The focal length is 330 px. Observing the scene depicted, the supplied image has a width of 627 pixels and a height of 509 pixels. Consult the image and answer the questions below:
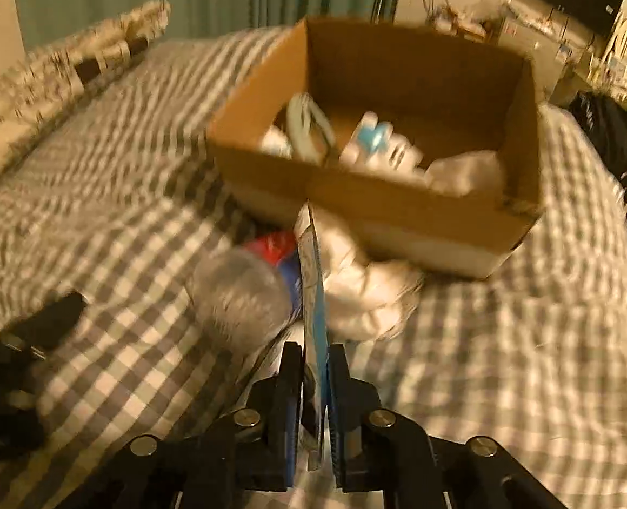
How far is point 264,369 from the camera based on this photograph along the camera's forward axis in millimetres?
192

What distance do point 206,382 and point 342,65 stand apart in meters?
0.311

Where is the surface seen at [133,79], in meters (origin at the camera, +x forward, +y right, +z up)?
(0.435, -0.295, 0.291)

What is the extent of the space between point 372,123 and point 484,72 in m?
0.124

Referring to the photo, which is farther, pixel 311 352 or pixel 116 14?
pixel 116 14

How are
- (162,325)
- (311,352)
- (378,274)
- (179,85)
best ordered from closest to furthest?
(311,352) < (162,325) < (378,274) < (179,85)

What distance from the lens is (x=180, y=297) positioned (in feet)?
0.638

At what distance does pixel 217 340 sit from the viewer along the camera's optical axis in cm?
19.0

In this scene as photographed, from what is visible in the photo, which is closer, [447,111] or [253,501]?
[253,501]

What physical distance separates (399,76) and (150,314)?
0.301m

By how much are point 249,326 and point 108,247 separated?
0.356 ft

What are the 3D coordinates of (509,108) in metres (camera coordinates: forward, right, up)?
(0.262, 0.191, 0.144)

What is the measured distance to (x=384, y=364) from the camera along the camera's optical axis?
0.188m

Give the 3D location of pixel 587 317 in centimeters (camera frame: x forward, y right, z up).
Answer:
(16.7, 18.8, -4.1)

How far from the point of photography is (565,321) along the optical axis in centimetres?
17.2

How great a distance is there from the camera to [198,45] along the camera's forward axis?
497 mm

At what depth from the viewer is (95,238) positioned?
0.626 feet

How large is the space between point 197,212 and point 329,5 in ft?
6.760

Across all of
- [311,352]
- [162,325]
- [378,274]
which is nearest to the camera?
[311,352]

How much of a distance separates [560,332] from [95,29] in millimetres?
750

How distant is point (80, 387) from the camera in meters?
0.128

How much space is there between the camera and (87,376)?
13.3cm

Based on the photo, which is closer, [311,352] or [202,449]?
[202,449]
